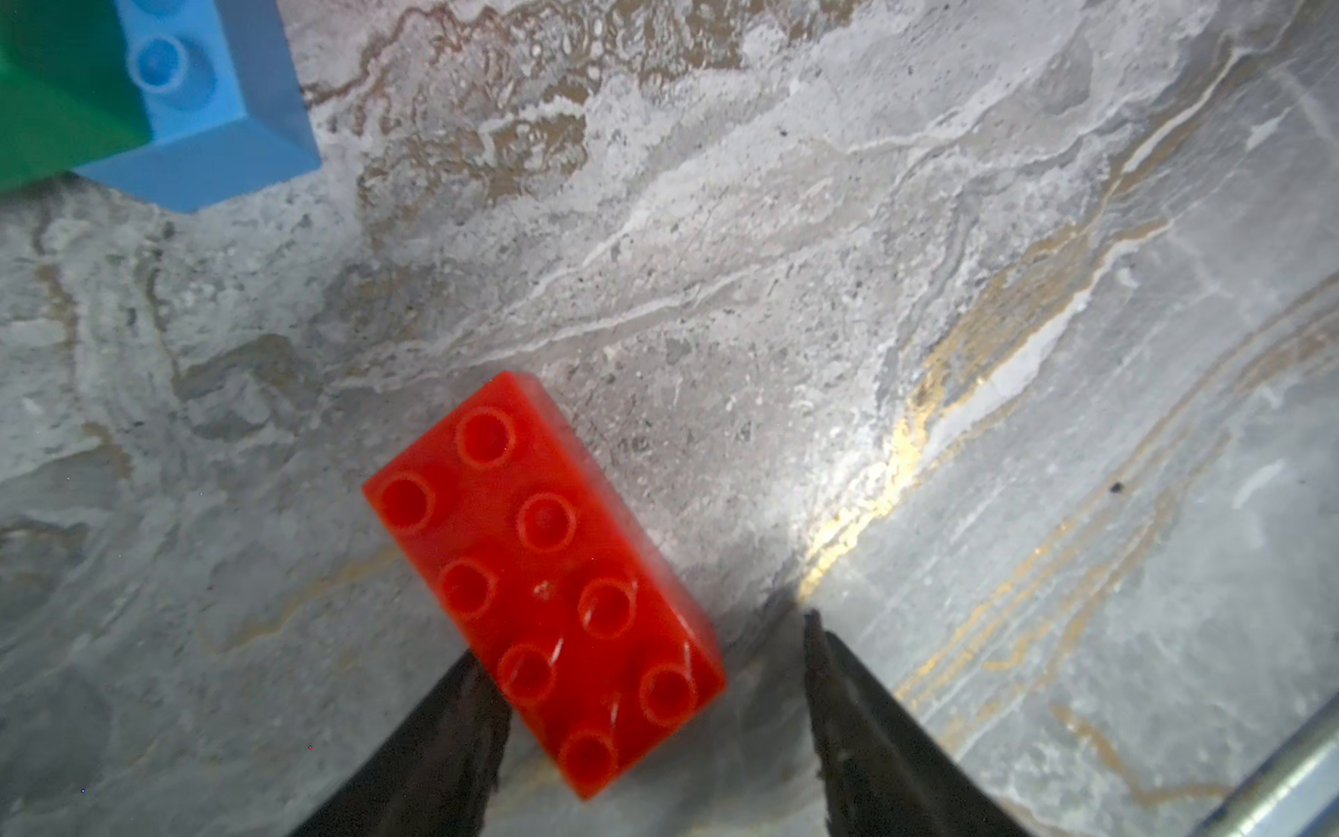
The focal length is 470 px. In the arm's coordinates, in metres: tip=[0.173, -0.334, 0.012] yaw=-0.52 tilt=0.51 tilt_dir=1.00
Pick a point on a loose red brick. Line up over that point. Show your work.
Loose red brick: at (543, 579)
Where the gripper would land: (659, 661)
Error right in the picture ≈ -0.020 m
Error up in the picture ≈ 0.022 m
Picture right, in the arm's axes = (cos(yaw), sin(yaw)) = (cos(-0.52), sin(-0.52)) = (0.868, -0.497)
Picture up, in the arm's axes = (-sin(yaw), cos(yaw)) = (0.497, 0.868)
Move = error right × picture right + error up × picture up = -0.020 × (0.868, -0.497) + 0.022 × (0.497, 0.868) = (-0.006, 0.029) m
New position = tip + move = (0.173, -0.334) + (-0.006, 0.029) = (0.167, -0.305) m
Distance to move = √((-0.006)² + 0.029²) = 0.030 m
Already lined up (within 0.02 m)? 0.030 ≥ 0.02, so no
